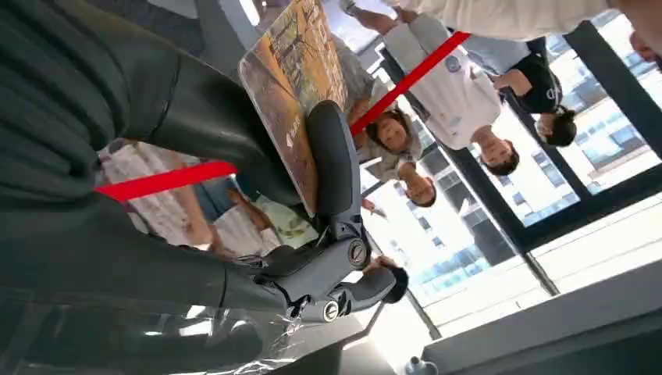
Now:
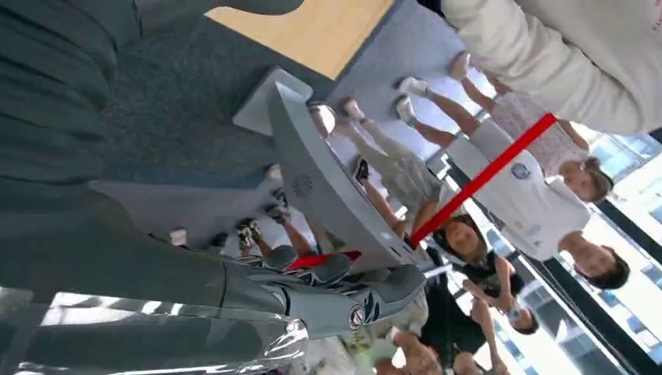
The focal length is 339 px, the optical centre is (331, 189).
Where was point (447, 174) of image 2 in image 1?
[380, 66]
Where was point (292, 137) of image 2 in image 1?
[222, 25]
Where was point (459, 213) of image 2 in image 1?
[391, 108]
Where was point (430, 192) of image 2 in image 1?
[363, 88]
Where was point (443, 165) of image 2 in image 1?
[376, 56]
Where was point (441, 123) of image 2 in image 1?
[380, 8]
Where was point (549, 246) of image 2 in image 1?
[464, 137]
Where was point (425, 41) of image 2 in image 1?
out of view
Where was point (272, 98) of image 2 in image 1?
out of view
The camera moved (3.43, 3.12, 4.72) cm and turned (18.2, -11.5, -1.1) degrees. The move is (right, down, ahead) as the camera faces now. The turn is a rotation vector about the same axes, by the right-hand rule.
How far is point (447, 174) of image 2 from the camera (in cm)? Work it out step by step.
Match in image 1: (380, 66)
Lens distortion: small
Corrected for the turn = (380, 66) rotated by (-18.2, 11.5, 1.1) degrees = (449, 177)
Disparity in y = 177 - 174 = 3 px, too small to triangulate
Depth ≈ 362.5 cm
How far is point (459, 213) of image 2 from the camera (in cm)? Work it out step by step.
Match in image 1: (391, 108)
Lens distortion: small
Corrected for the turn = (391, 108) rotated by (-18.2, 11.5, 1.1) degrees = (463, 218)
Disparity in y = 218 - 213 = 5 px, too small to triangulate
Depth ≈ 156.5 cm
